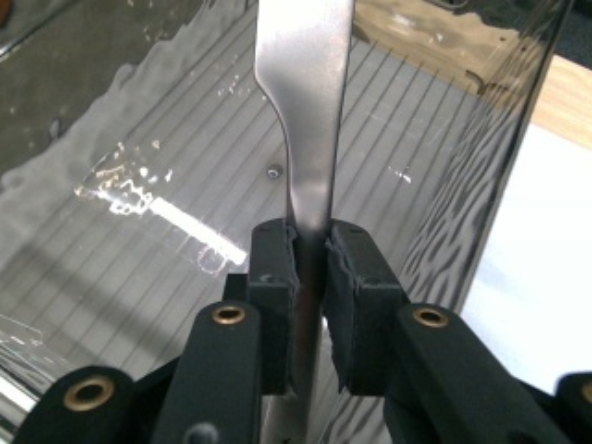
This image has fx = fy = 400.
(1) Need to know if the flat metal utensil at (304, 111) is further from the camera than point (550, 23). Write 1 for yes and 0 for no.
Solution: 0
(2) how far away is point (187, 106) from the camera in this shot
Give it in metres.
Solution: around 0.209 m
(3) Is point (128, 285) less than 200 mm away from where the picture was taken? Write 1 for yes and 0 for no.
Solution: 1
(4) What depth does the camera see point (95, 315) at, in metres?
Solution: around 0.160 m
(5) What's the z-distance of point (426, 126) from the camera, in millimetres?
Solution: around 228 mm
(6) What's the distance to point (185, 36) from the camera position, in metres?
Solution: around 0.209 m
